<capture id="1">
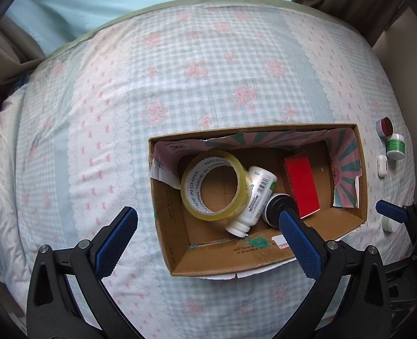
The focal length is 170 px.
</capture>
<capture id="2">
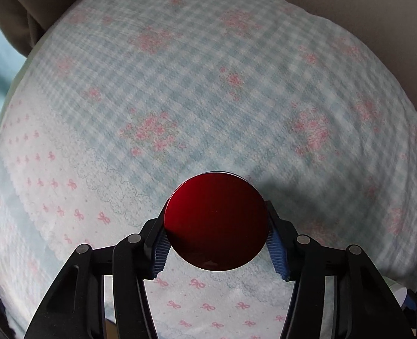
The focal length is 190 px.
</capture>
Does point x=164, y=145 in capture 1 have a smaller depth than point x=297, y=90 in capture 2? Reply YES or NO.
NO.
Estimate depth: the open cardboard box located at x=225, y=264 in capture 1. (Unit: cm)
19.0 centimetres.
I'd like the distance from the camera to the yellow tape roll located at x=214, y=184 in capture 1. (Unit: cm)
27.6 centimetres.
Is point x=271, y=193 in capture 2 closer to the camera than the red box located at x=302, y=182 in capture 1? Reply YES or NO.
YES.
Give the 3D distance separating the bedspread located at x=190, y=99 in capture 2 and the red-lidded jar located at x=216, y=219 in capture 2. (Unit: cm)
13.2 centimetres.
